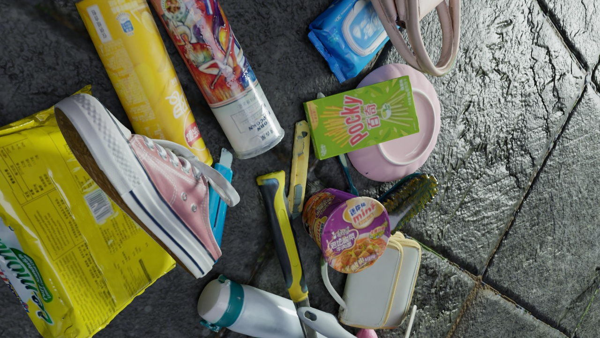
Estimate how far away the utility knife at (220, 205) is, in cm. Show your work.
Edges: (226, 148), (213, 232)
True size parallel to the image plane ≈ 11.4 cm
Apparent size = √((226 - 213)² + (232 - 148)²) = 85 px
Focal length ≈ 430 px
Distance = focal length × true size / apparent size = 430 × 11.4 / 85 = 57.7 cm
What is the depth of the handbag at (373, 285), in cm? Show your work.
Edges: (321, 273), (418, 273)
True size parallel to the image plane ≈ 16.2 cm
Apparent size = 418 - 321 = 97 px
Distance = focal length × true size / apparent size = 430 × 16.2 / 97 = 71.8 cm
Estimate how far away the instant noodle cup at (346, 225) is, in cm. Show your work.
Edges: (302, 222), (389, 222)
True size parallel to the image plane ≈ 12.7 cm
Apparent size = 389 - 302 = 87 px
Distance = focal length × true size / apparent size = 430 × 12.7 / 87 = 62.8 cm
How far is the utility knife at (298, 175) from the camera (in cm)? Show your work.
Edges: (304, 120), (293, 218)
True size parallel to the image plane ≈ 14.5 cm
Apparent size = √((304 - 293)² + (218 - 120)²) = 99 px
Distance = focal length × true size / apparent size = 430 × 14.5 / 99 = 63.0 cm
